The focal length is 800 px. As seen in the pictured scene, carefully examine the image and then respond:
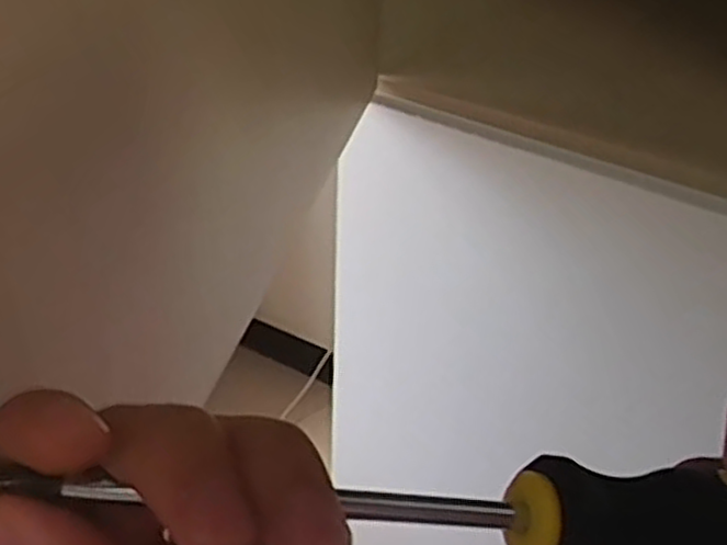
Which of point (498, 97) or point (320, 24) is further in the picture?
point (498, 97)

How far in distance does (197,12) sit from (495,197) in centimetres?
26.1

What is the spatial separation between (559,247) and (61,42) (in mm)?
402

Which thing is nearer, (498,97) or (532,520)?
(532,520)

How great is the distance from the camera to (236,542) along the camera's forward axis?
0.12 m

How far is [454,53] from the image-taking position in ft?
2.07

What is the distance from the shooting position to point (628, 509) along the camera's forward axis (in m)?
0.16

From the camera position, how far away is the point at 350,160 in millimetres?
519

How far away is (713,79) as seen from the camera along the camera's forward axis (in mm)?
623

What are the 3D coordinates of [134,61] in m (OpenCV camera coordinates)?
(-0.175, -0.161, 0.612)

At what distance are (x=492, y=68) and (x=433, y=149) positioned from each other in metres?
0.17

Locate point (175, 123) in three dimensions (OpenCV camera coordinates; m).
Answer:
(-0.144, -0.115, 0.616)

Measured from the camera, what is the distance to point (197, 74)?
59.6 centimetres

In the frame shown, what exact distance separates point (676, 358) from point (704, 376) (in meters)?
0.02

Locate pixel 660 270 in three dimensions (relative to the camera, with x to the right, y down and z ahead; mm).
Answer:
(166, -1, 447)

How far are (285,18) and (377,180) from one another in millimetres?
123

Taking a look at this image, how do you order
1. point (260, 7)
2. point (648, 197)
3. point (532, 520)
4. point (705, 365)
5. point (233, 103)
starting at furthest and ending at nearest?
point (233, 103) > point (260, 7) > point (705, 365) > point (648, 197) > point (532, 520)

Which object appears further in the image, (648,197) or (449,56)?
(449,56)

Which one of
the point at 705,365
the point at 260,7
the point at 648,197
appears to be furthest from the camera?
the point at 260,7

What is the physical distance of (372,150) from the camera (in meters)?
0.50

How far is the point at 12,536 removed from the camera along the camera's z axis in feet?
0.39

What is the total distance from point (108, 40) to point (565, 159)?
36.4cm

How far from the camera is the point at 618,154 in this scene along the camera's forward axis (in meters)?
0.43
